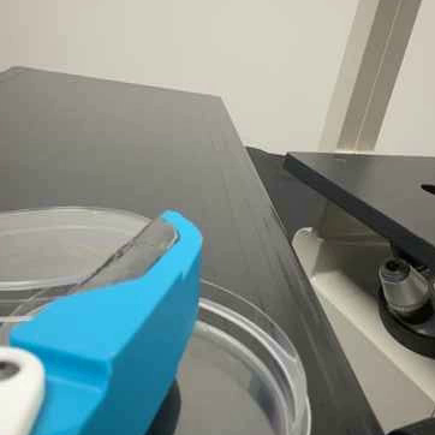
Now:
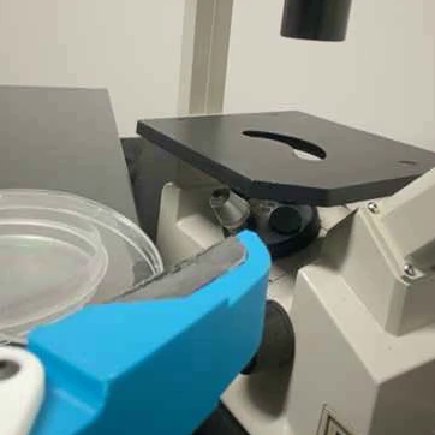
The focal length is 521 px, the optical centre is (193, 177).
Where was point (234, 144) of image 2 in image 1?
[422, 206]
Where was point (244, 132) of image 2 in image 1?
[424, 187]
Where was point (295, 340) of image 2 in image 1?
out of view
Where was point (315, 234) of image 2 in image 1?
out of view
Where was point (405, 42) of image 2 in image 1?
out of view
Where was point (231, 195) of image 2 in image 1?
[411, 271]
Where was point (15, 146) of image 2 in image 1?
[140, 164]
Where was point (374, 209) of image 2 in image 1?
out of view
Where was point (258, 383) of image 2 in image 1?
out of view
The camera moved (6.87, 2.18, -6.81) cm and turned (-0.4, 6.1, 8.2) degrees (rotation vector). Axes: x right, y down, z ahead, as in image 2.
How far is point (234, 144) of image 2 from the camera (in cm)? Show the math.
Same point in image 1: (422, 206)
Lens distortion: small
Without the rotation = (422, 206) rotated by (0.4, -6.1, -8.2) degrees = (360, 174)
Disparity in x = 360 - 234 = 126 px
Pixels from centre = 360 - 193 = 167 px
Depth = (focal length · move right - pixels from centre · move ahead) / disparity = (521 · 6.87 - 167 · (-6.81)) / 126 = (3579.27 - (-1137.27)) / 126 = 4716.54 / 126 = 37.4 cm
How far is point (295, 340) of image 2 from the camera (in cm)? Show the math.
Same point in image 1: out of view, so can't triangulate
Depth by eye ≈ 33.6 cm
